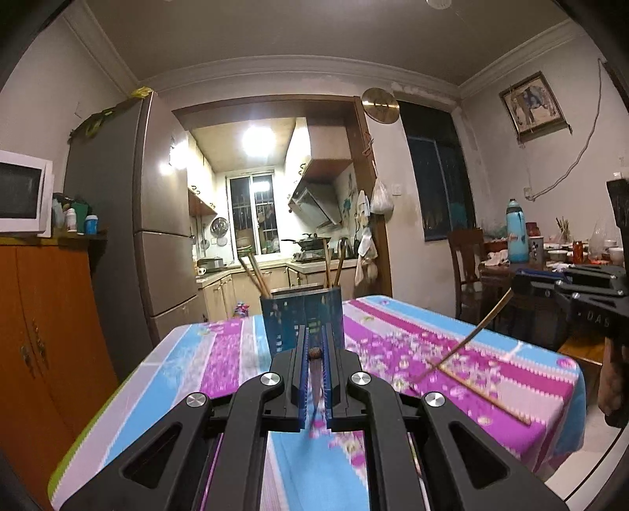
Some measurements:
Estimate how far from the lens the table seen at (511, 366) is. Report lengths in centimetres. Number only.
27
Estimate how far from the lens the surface at (407, 280) is. Report lengths in centimetres. Number only.
173
Estimate how far from the lens the surface at (313, 201) is. Report lengths in centimetres. Number only.
264
Estimate how far from the lens the surface at (243, 163) is. Report lengths in centimetres. Number only.
328
Estimate how far from the lens the surface at (305, 127) is. Report lengths in centimetres. Number only.
185
Estimate how far from the lens the surface at (508, 365) is. Report lengths in centimetres. Number only.
27
Along the viewing direction, how far away is the surface at (508, 214) (centimetres)? Number only.
101
Estimate the camera's range to the surface at (279, 133). Report lengths in centimetres. Number only.
253
